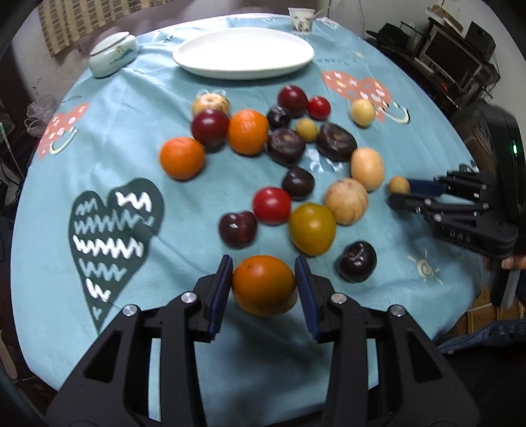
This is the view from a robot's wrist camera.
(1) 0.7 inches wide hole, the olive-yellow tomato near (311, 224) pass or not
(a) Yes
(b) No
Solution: (b) No
